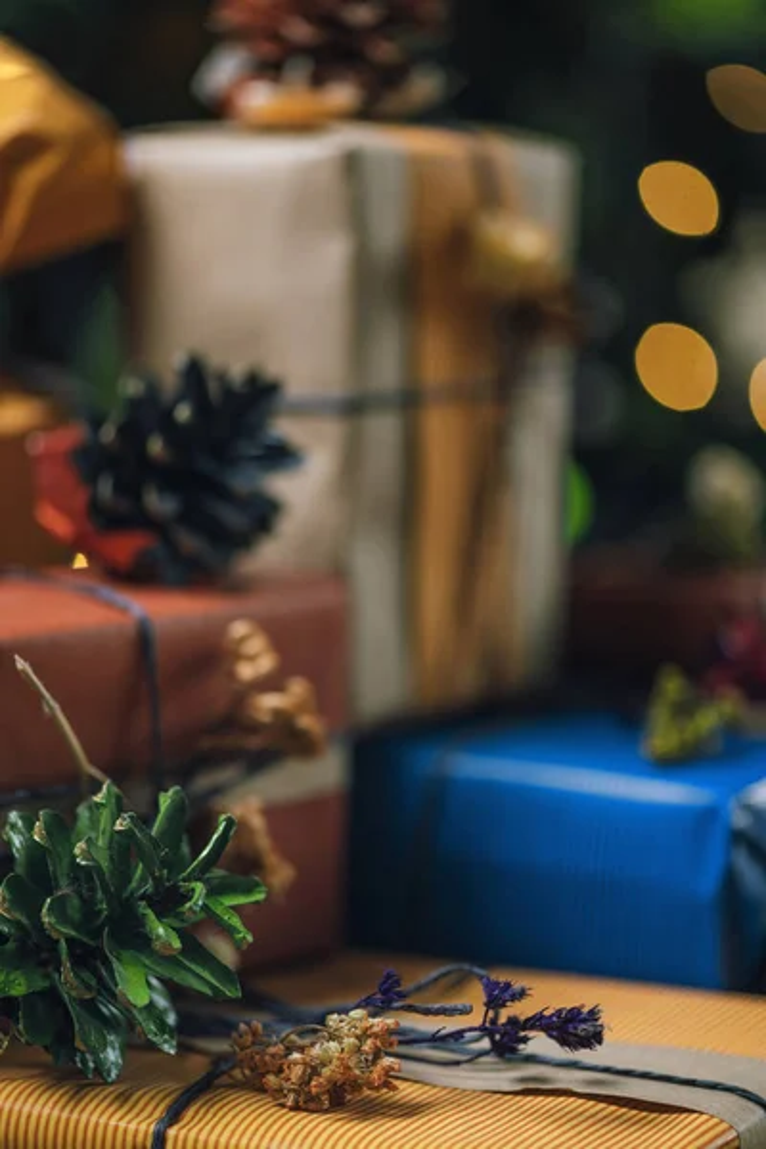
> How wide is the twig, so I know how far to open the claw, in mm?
3 mm.
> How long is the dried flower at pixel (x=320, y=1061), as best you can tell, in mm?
34 mm.
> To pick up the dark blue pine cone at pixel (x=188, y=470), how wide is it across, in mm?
53 mm.
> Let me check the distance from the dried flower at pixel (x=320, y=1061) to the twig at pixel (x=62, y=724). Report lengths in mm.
100 mm.
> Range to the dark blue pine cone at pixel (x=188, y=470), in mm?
723 mm.
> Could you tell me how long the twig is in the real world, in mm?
35 mm.
